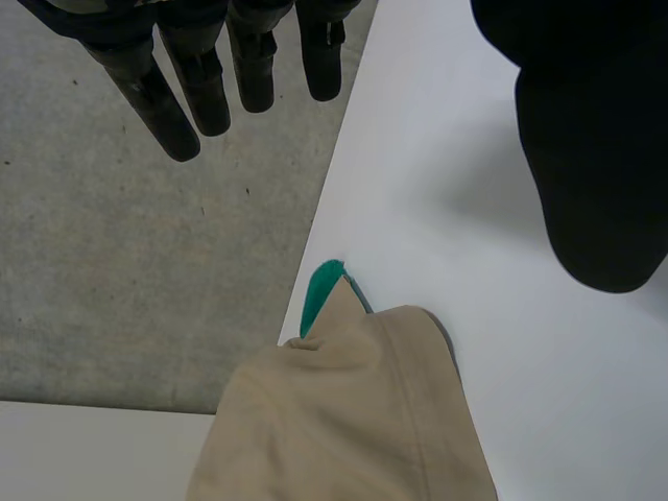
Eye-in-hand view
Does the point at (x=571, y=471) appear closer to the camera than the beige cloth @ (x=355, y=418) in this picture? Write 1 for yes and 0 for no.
1
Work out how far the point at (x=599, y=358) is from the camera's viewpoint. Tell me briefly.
Looks like 15.7cm.
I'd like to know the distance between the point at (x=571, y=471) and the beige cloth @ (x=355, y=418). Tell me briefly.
They're about 10.9cm apart.
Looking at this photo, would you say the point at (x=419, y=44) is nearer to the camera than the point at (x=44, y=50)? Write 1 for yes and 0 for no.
1
